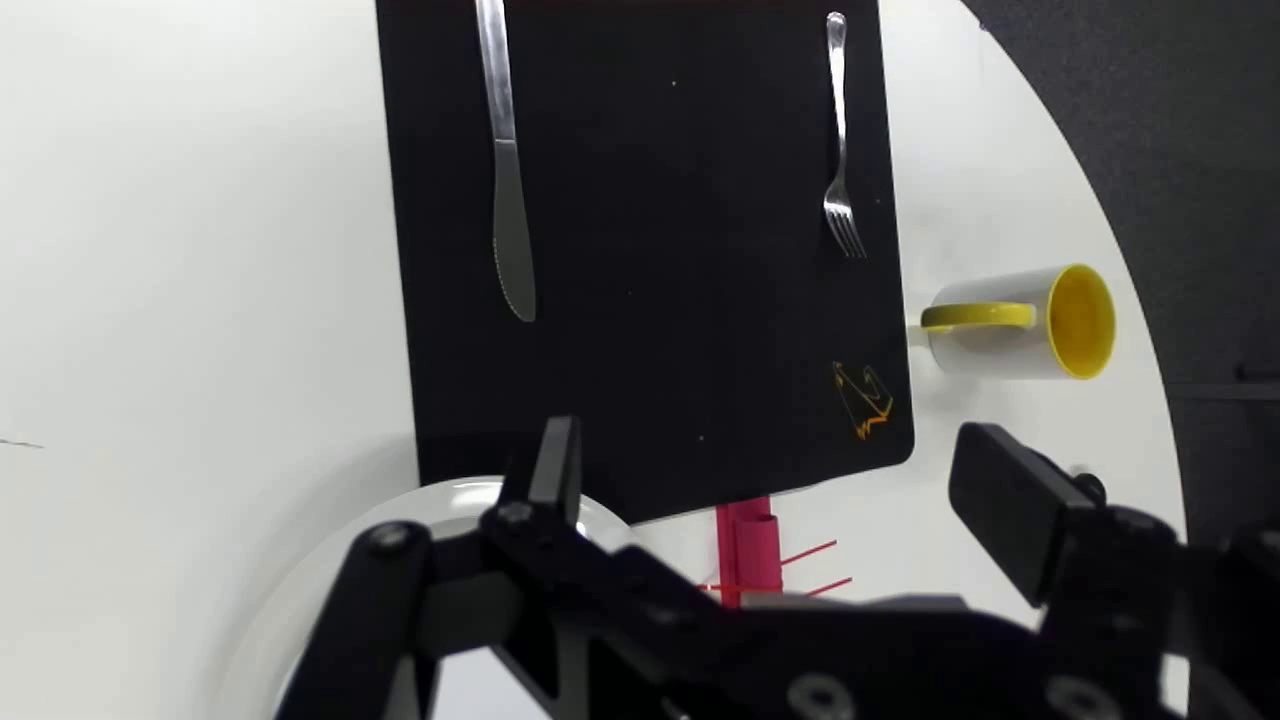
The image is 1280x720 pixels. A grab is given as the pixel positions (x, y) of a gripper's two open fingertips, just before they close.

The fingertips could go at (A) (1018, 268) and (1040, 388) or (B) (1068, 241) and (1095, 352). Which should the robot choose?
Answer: A

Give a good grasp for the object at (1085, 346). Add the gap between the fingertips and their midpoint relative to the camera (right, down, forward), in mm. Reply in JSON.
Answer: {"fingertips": [[1040, 263], [1041, 385]], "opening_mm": 90, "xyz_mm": [302, -25, 504]}

